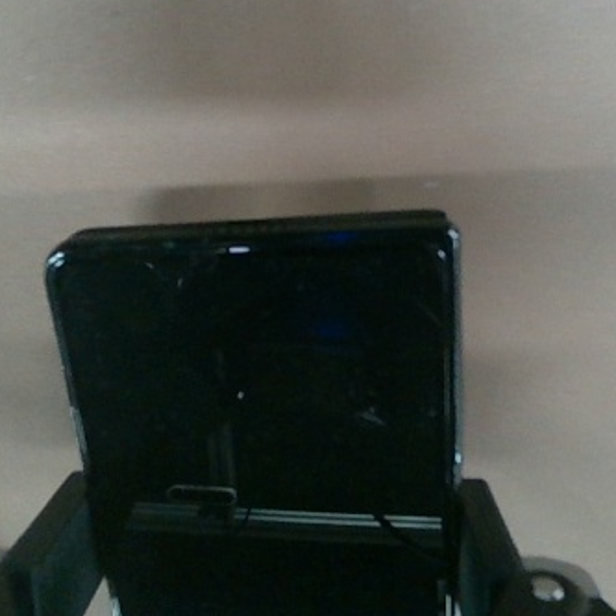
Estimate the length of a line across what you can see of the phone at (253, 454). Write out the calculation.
Physical span ≈ 7.0 cm
Endpoints: (86, 464), (457, 444)
Span in pixels = sqrt((457 - 86)^2 + (464 - 444)^2) = 372 px
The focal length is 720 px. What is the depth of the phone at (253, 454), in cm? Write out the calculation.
Depth = focal length * physical span / span in pixels = 720 * 7.0 / 372 = 13.5 cm
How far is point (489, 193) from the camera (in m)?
0.16
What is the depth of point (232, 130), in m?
0.16
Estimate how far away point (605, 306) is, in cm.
17.2
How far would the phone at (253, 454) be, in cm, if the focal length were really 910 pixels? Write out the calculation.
Depth = focal length * physical span / span in pixels = 910 * 7.0 / 372 = 17.1 cm
